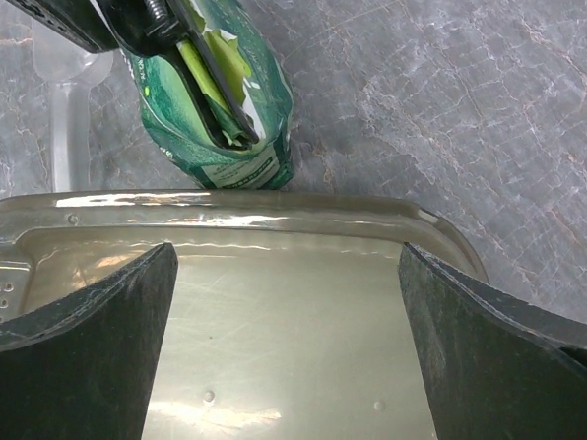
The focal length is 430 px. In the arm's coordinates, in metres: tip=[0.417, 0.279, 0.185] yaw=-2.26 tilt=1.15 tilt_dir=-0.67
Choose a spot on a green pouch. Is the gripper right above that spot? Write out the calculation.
Green pouch: pixel (166, 105)
Spot straight below the gripper: (298, 288)
Gap right in the picture ≈ -0.057 m
Gap up in the picture ≈ 0.075 m
Picture right, in the arm's axes = (cos(yaw), sin(yaw)) = (cos(-2.26), sin(-2.26)) = (-0.636, -0.772)
Picture up, in the arm's axes = (-sin(yaw), cos(yaw)) = (0.772, -0.636)
Move = gap right × picture right + gap up × picture up = -0.057 × (-0.636, -0.772) + 0.075 × (0.772, -0.636) = (0.094, -0.004) m
New position = tip + move = (0.417, 0.279) + (0.094, -0.004) = (0.511, 0.275) m
Length of the move = √(0.094² + (-0.004)²) = 0.094 m
Lined up (within 0.02 m)? 0.094 ≥ 0.02, so no
